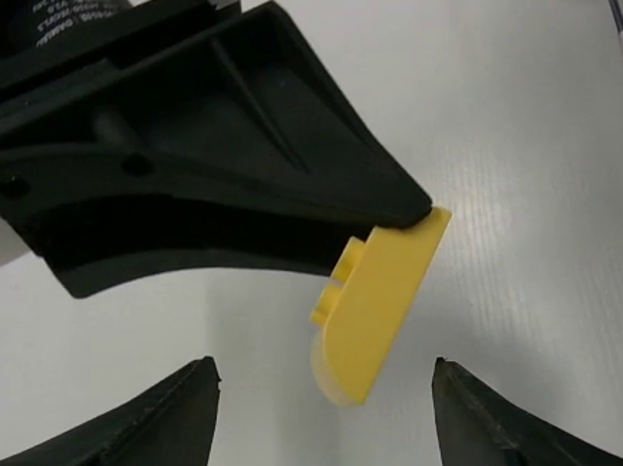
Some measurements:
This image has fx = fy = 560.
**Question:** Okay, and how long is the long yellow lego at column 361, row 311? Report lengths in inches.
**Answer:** 2.0 inches

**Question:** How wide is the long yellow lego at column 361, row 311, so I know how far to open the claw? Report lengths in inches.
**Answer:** 0.9 inches

